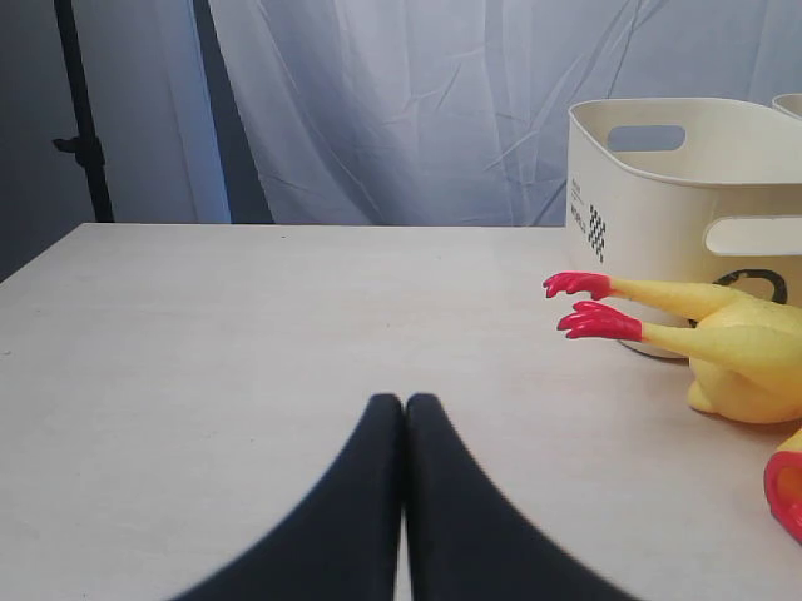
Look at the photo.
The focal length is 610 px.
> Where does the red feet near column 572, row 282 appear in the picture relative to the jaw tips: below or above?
Above.
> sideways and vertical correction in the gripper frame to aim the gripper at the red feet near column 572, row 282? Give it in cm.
Right by 10.8 cm, then down by 7.1 cm.
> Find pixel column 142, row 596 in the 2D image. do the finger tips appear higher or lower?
Higher.
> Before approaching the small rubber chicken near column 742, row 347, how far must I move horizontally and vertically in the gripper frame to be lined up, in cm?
Right by 19.3 cm, then down by 9.2 cm.
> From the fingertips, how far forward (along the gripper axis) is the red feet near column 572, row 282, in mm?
263 mm.
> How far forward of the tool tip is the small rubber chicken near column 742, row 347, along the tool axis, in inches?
8.5 in.
